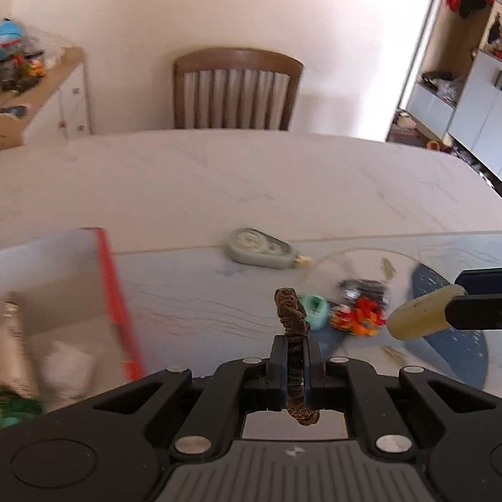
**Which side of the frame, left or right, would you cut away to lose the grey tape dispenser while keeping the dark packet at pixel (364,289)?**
Left.

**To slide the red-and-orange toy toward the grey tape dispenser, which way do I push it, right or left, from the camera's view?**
Left.

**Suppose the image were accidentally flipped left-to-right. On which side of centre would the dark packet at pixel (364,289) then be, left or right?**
Left.

